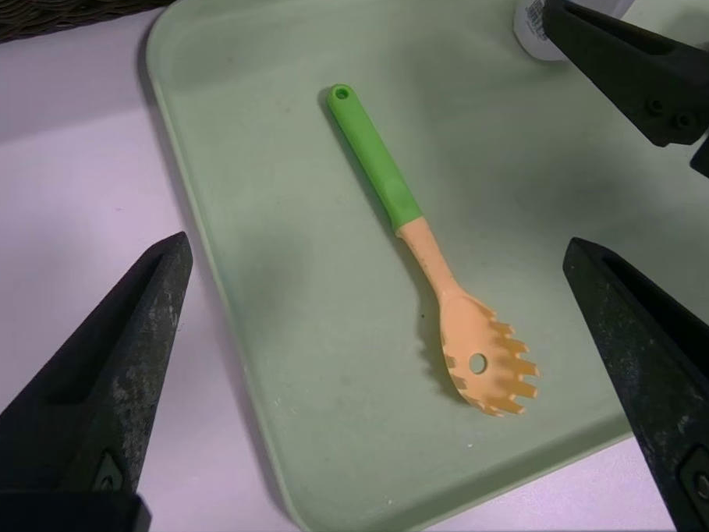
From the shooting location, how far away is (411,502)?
0.753 ft

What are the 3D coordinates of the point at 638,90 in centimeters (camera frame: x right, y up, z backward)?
(9.6, 6.0, -17.3)

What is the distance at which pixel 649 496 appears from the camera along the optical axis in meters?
0.253

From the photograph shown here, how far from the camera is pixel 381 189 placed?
238 millimetres

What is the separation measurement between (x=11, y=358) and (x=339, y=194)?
16.3 centimetres

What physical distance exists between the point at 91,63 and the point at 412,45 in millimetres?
160

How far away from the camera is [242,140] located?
0.240 m

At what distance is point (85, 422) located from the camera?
0.226ft

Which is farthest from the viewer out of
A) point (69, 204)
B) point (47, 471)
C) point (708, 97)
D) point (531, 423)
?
point (531, 423)

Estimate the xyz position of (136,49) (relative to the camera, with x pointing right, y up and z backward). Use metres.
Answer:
(-0.107, 0.105, -0.240)

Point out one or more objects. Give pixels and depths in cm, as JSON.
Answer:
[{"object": "spoon", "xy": [377, 157], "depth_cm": 23.8}]

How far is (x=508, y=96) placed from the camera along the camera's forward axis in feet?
0.888

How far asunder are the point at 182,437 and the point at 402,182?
0.499ft

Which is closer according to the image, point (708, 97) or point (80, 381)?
point (80, 381)

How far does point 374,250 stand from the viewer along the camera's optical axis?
0.802 ft

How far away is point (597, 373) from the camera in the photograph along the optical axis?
0.256 meters

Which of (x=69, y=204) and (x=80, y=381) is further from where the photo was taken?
(x=69, y=204)

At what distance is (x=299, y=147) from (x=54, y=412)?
0.631 ft
